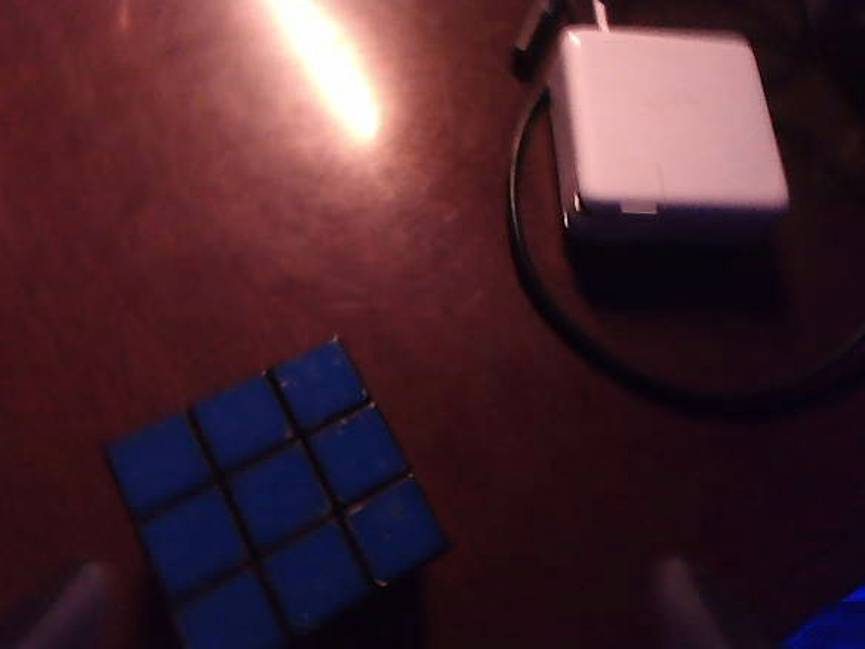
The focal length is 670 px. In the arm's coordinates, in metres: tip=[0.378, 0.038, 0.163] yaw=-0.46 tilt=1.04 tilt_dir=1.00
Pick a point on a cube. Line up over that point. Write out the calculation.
Cube: at (277, 500)
Where the gripper would land: (362, 594)
Offset right in the image ≈ -0.019 m
Offset up in the image ≈ 0.018 m
Image right, in the arm's axes = (cos(yaw), sin(yaw)) = (cos(-0.46), sin(-0.46)) = (0.896, -0.444)
Image up, in the arm's axes = (-sin(yaw), cos(yaw)) = (0.444, 0.896)
Move = offset right × image right + offset up × image up = -0.019 × (0.896, -0.444) + 0.018 × (0.444, 0.896) = (-0.009, 0.025) m
New position = tip + move = (0.378, 0.038) + (-0.009, 0.025) = (0.369, 0.063) m
Length of the move = √((-0.009)² + 0.025²) = 0.027 m
Lined up to begin with (within 0.02 m)? 0.027 ≥ 0.02, so no
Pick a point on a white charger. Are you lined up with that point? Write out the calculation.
White charger: at (668, 119)
Where the gripper would land: (362, 594)
Offset right in the image ≈ 0.100 m
Offset up in the image ≈ 0.165 m
Image right, in the arm's axes = (cos(yaw), sin(yaw)) = (cos(-0.46), sin(-0.46)) = (0.896, -0.444)
Image up, in the arm's axes = (-sin(yaw), cos(yaw)) = (0.444, 0.896)
Move = offset right × image right + offset up × image up = 0.100 × (0.896, -0.444) + 0.165 × (0.444, 0.896) = (0.163, 0.103) m
New position = tip + move = (0.378, 0.038) + (0.163, 0.103) = (0.541, 0.141) m
Length of the move = √(0.163² + 0.103²) = 0.193 m
Lined up (within 0.02 m)? 0.193 ≥ 0.02, so no
